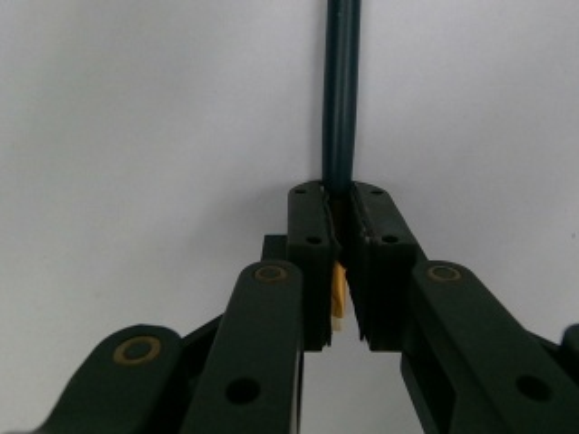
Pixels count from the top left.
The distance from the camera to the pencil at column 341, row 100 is 9.3cm.
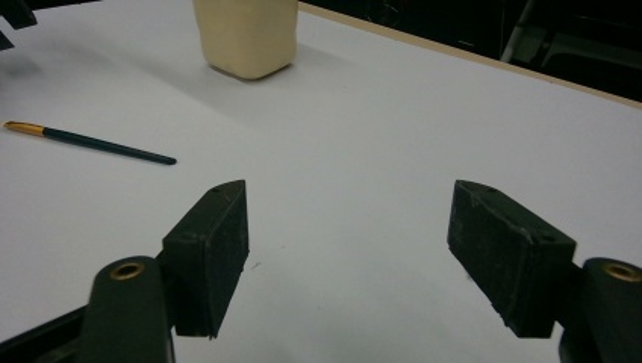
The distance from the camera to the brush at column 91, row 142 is 24.8cm.
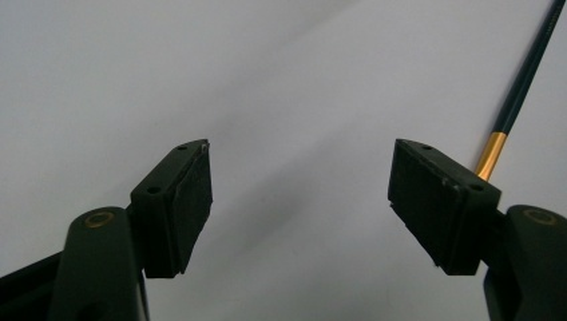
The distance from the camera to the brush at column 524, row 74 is 17.3cm.
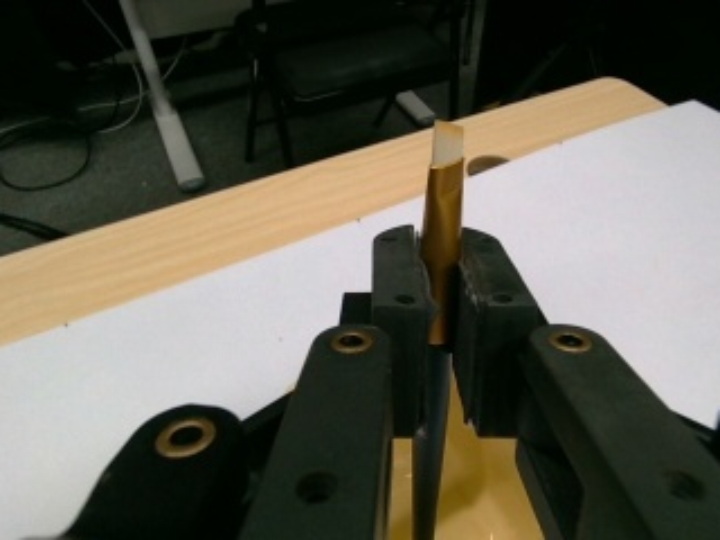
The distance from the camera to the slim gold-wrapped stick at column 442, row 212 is 9.7cm.
